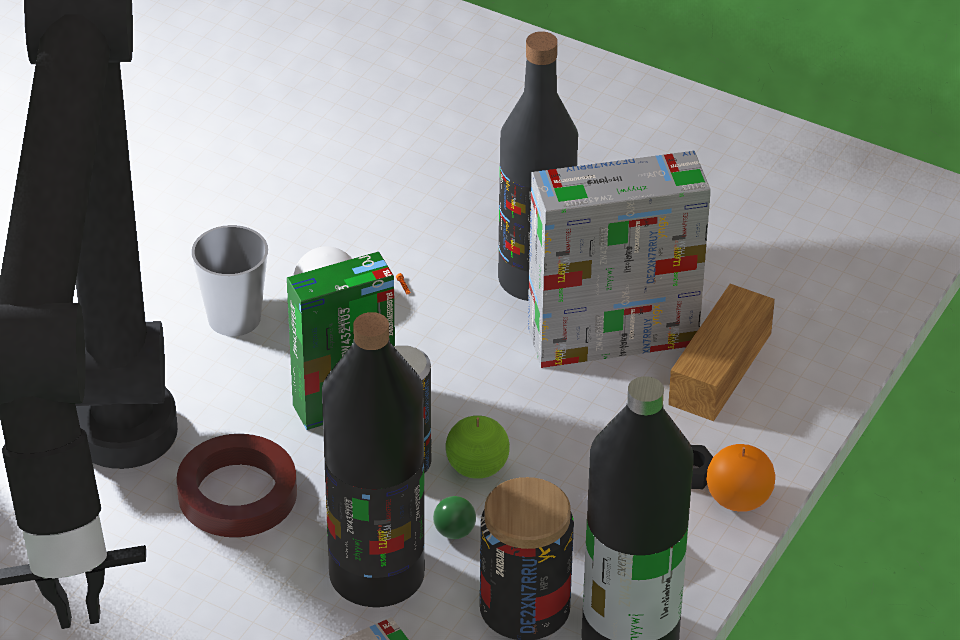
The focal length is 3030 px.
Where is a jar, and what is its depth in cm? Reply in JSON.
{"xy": [526, 558], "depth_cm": 263.9}
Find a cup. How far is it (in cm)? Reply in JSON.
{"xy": [231, 277], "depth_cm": 293.8}
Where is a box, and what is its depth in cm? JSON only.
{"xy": [617, 257], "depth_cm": 289.6}
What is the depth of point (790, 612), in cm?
365.6
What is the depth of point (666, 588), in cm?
262.9
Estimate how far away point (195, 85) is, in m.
3.29
